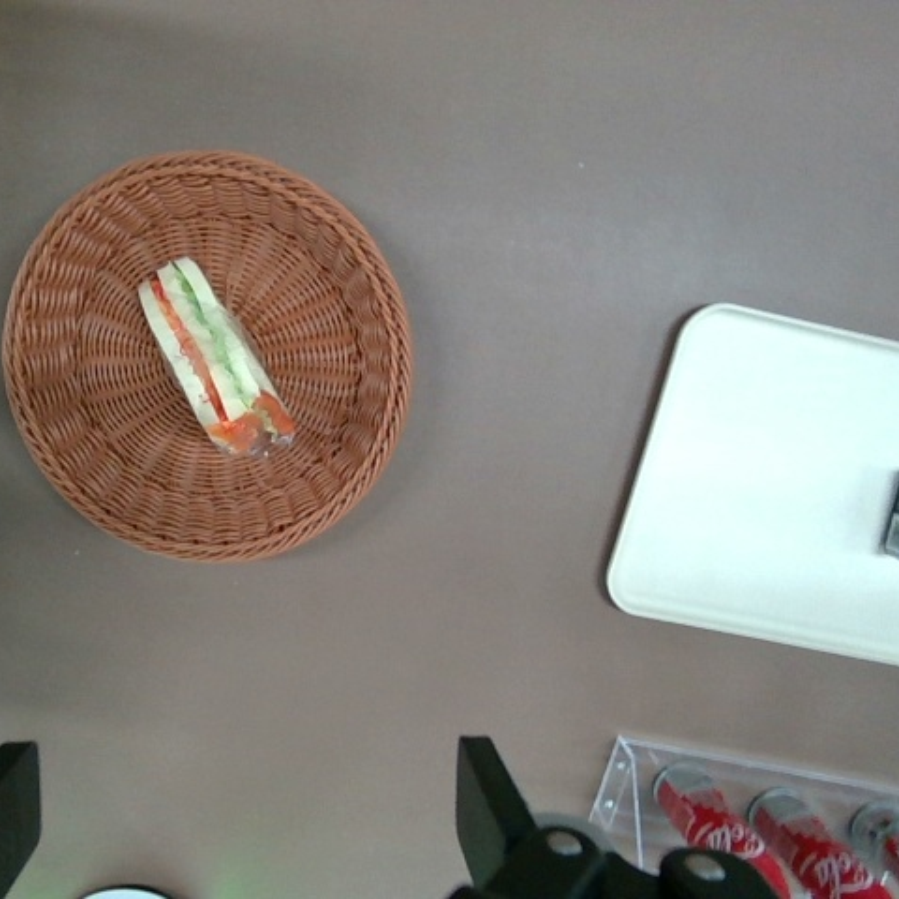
Moving the tray at (x=778, y=508) toward the basket at (x=87, y=441): is that a move to the left or to the right in this view?
1) left 2) right
Answer: 1
Which direction, right or left, would a robot push the sandwich at (x=210, y=358) to get it to the tray at (x=778, y=508)?
1) left 2) right
Answer: 2
Is the basket at (x=87, y=441) narrower than 700 millimeters or not?
1) Yes 2) No
Answer: 1
